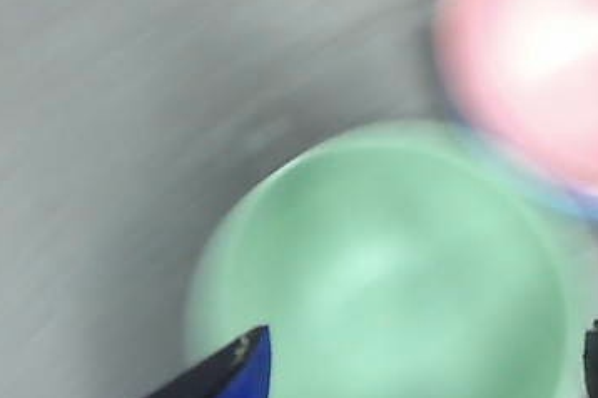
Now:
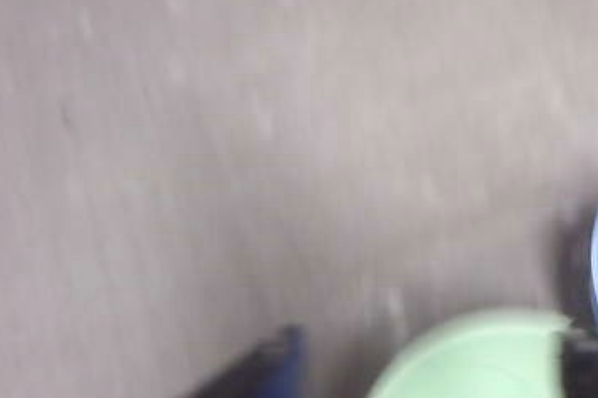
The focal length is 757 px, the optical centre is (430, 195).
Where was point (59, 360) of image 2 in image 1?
out of view
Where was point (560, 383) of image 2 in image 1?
on the gripper
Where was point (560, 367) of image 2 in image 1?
on the gripper
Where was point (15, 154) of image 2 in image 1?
out of view
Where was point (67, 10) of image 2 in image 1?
out of view
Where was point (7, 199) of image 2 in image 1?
out of view
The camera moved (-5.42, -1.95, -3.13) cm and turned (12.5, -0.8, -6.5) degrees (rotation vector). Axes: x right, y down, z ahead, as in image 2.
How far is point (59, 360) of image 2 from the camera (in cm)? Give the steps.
In image 1: out of view, so can't triangulate
Estimated depth: about 42.3 cm
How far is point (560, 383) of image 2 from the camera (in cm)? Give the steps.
In image 1: it moves with the camera, so can't triangulate
Estimated depth: about 12.6 cm
